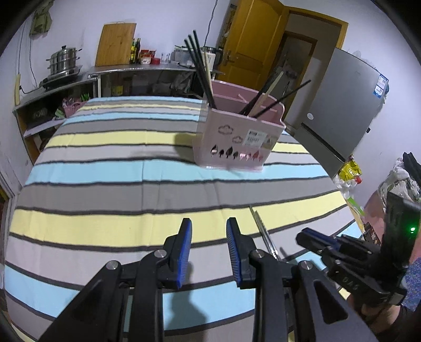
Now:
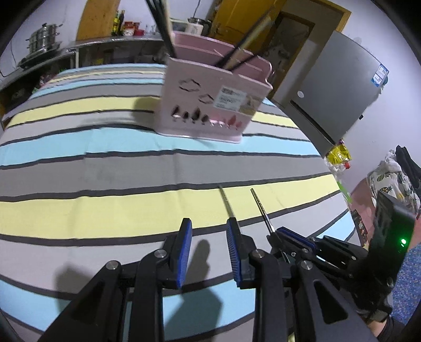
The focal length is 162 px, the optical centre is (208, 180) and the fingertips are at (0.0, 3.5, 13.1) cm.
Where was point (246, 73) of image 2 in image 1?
[267, 118]
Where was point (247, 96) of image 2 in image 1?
[267, 136]
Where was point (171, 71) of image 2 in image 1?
[212, 119]
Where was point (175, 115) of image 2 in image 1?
[213, 152]
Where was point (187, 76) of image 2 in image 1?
[224, 123]
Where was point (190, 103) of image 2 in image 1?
[225, 143]
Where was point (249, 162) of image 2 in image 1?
[269, 187]
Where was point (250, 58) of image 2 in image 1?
[272, 104]
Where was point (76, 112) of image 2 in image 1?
[123, 143]
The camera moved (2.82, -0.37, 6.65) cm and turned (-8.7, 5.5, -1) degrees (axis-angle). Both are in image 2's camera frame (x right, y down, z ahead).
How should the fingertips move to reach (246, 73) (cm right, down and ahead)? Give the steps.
Match in image 1: (267, 118)
Lens distortion: too large to triangulate
Depth by eye ≈ 20.1 cm
Right of the camera ≈ 5.8 cm
Down from the camera ≈ -16.2 cm
From the fingertips = (right, down, depth) - fingertips = (5.8, -16.2, 20.1) - (0.0, 3.5, 13.1) = (5.8, -19.7, 7.0) cm
Between the fingers? no
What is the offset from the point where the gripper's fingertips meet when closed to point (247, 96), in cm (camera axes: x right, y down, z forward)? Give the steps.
Match in image 1: (267, 136)
Lens distortion: too large to triangulate
Depth by eye ≈ 19.2 cm
Right of the camera ≈ 5.2 cm
Down from the camera ≈ -11.3 cm
From the fingertips = (right, down, depth) - fingertips = (5.2, -11.3, 19.2) - (0.0, 3.5, 13.1) = (5.2, -14.8, 6.1) cm
Between the fingers? no
